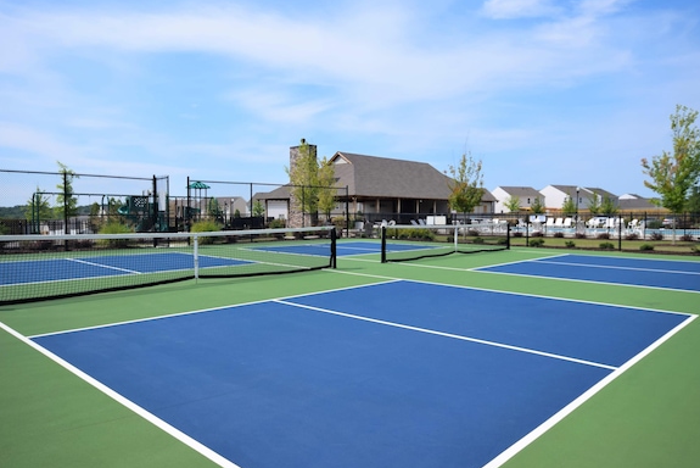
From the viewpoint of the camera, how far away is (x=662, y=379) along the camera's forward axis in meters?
5.22

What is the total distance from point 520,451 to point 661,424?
1.41 meters

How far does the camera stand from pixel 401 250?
21636 mm

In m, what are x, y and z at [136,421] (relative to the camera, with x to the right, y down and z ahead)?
(-1.75, 1.54, 4.14)

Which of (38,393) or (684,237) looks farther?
(684,237)

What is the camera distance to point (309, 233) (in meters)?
30.8

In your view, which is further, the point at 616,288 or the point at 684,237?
the point at 684,237

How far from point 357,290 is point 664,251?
16258 millimetres

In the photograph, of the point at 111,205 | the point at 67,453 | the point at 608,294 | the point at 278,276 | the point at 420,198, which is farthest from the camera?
the point at 420,198

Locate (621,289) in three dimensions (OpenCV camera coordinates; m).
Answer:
(6.02, 1.22, 11.10)

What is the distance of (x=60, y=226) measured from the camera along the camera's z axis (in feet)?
83.5

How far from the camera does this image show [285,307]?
886 cm

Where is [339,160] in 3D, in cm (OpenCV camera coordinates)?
(-102, -689, 4658)

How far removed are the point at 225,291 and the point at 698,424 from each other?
27.7 feet

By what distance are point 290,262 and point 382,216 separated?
25.0m

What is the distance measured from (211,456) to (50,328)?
5143mm

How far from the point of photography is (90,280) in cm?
1206

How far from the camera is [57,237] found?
32.6ft

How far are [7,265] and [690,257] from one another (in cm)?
2408

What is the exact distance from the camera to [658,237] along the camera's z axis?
90.7 feet

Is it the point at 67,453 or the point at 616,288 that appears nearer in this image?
the point at 67,453

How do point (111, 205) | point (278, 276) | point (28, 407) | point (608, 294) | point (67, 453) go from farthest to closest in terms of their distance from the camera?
point (111, 205) > point (278, 276) > point (608, 294) > point (28, 407) > point (67, 453)

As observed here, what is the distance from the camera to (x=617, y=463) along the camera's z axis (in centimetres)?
349
